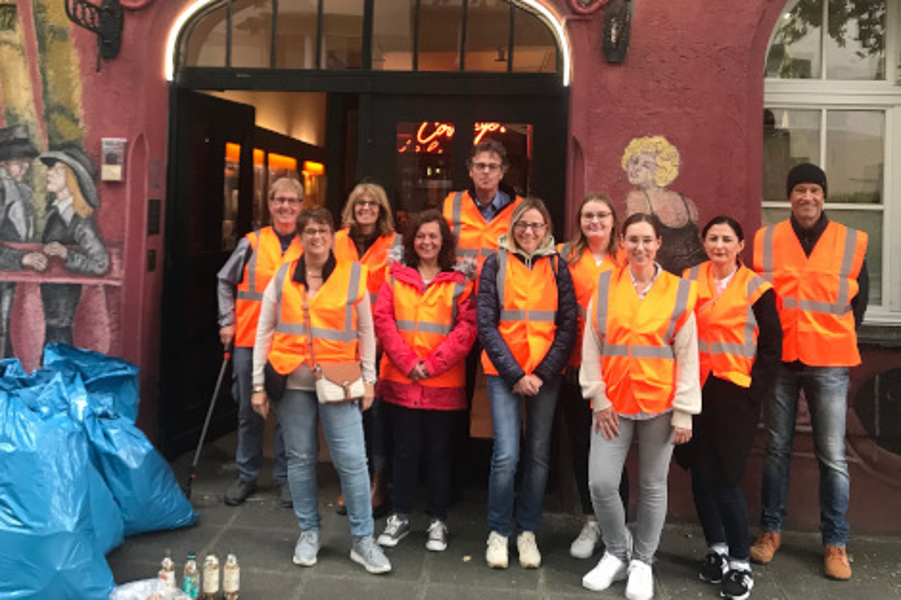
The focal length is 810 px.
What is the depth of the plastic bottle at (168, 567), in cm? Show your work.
Edges: (166, 549), (170, 590)
Real size ≈ 18.6 cm
Size in the image = √((170 − 166)² + (590 − 549)²) = 41 px
Depth = focal length × real size / size in the image = 810 × 18.6 / 41 = 367.5 cm
